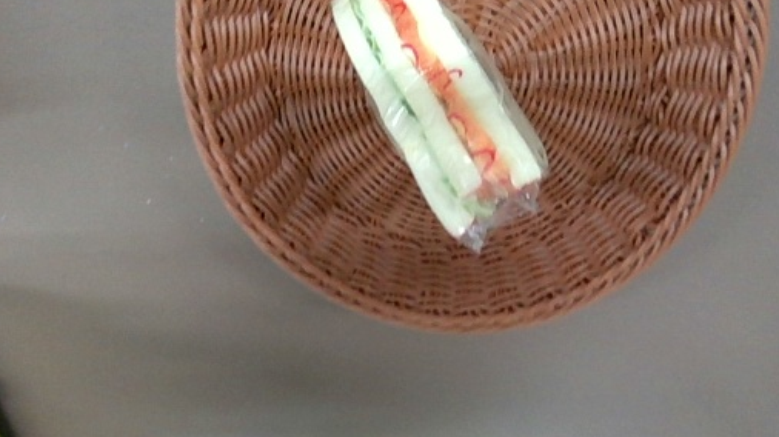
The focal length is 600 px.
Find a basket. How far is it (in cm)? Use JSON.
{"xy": [297, 206], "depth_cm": 36.0}
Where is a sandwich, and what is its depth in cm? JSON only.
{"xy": [433, 105], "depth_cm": 26.1}
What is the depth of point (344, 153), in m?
0.361
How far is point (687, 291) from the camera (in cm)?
41.0
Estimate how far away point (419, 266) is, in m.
0.382
